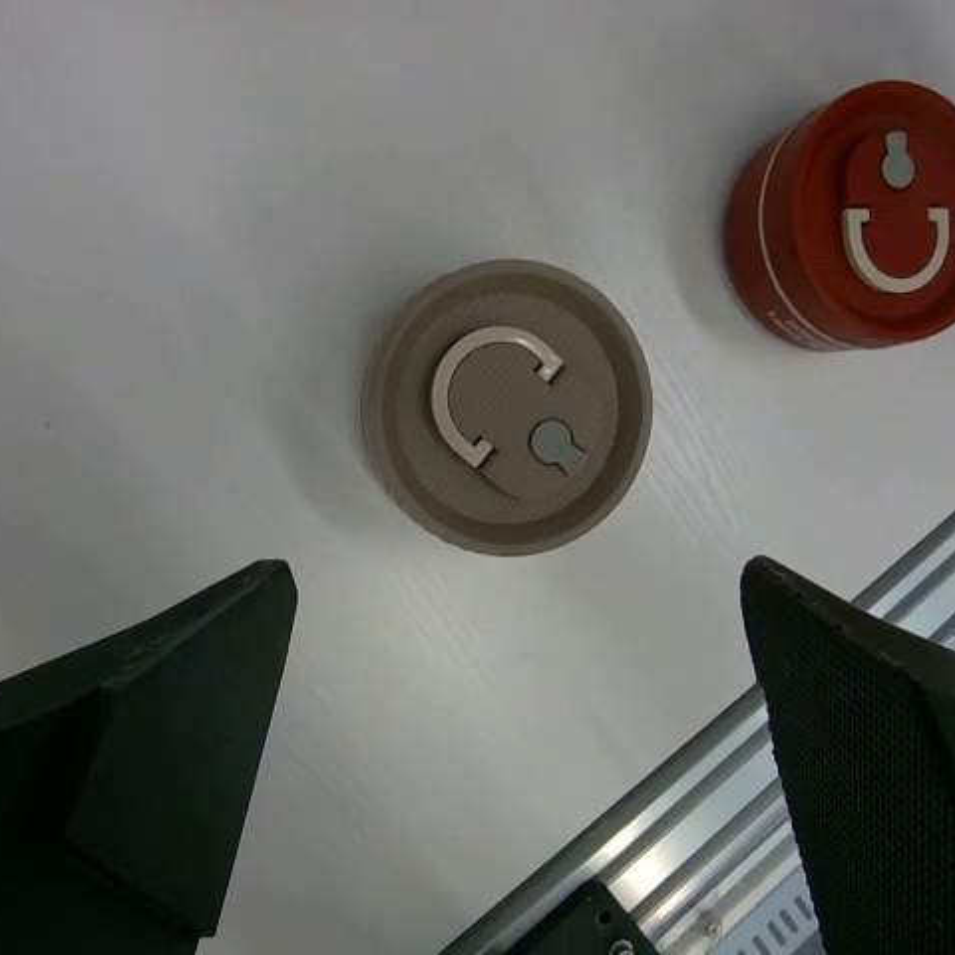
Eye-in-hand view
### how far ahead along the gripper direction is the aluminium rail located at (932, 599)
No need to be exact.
around 15 centimeters

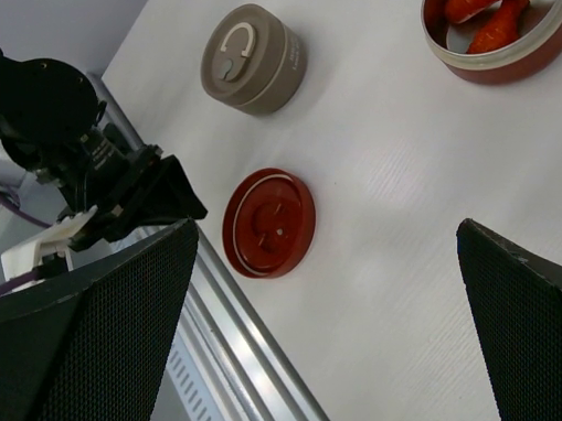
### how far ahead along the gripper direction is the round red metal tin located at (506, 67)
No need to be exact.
around 19 centimeters

